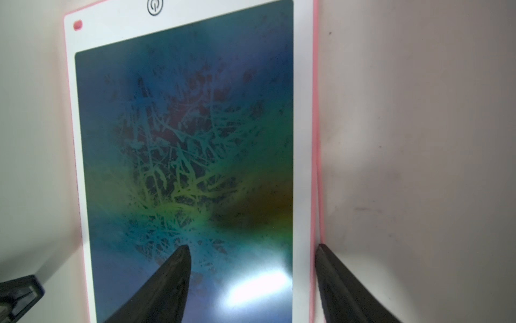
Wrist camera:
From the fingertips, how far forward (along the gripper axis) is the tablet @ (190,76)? 2.0 inches.
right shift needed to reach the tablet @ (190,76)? No.
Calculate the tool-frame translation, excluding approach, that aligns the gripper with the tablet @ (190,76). 1.5 inches to the left, then 3.1 inches up.
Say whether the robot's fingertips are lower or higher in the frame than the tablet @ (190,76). Lower.
